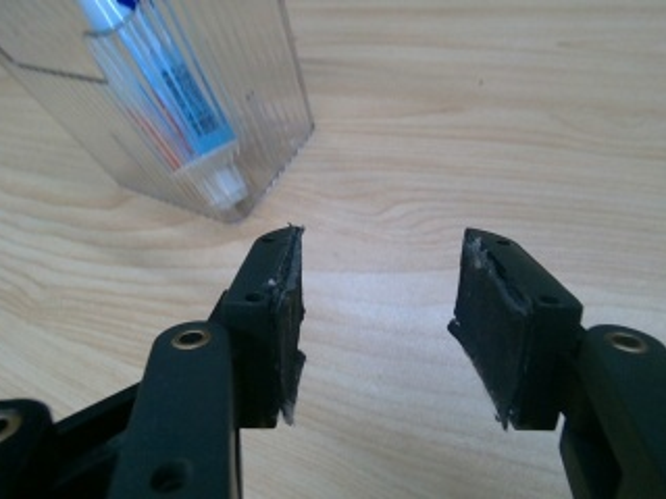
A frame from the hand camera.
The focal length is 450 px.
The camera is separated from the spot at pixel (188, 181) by 0.213 m.
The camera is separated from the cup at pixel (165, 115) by 0.175 m.
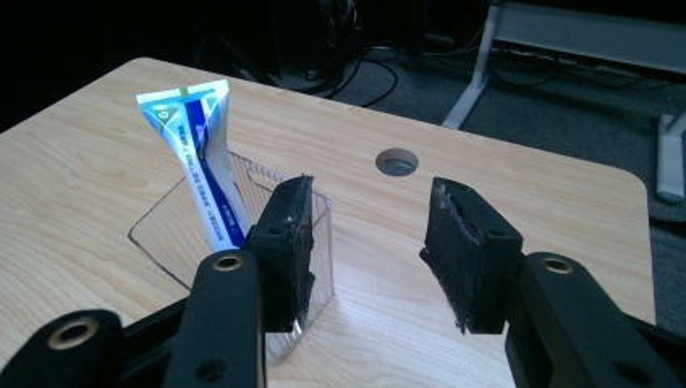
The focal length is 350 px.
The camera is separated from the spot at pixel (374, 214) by 0.362 m.
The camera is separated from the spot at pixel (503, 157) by 0.405 m.
